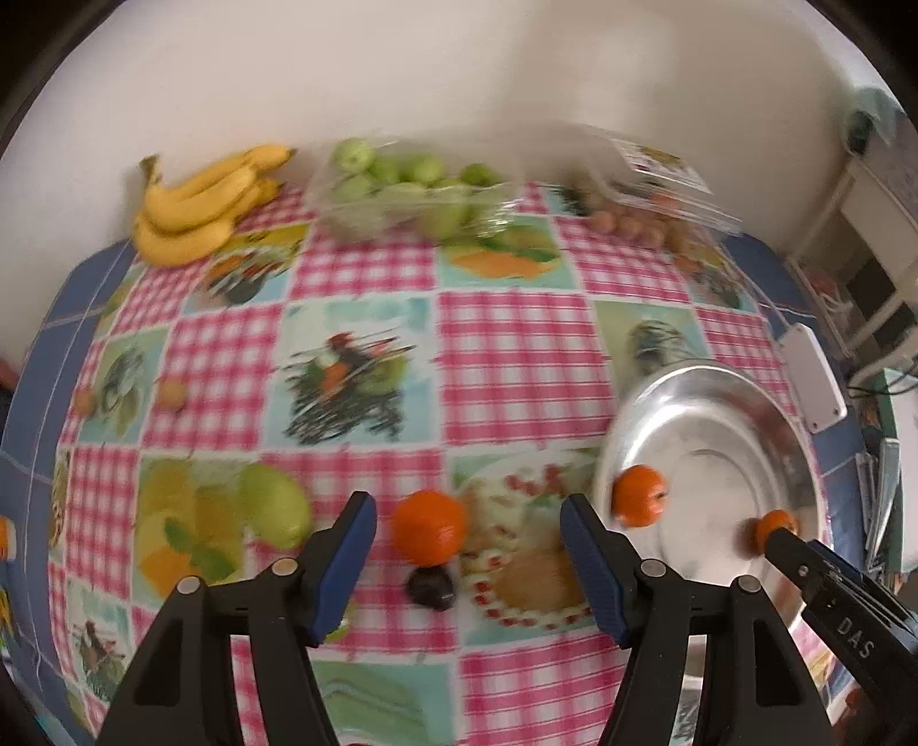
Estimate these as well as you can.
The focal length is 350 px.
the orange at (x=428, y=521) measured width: 3.7 cm
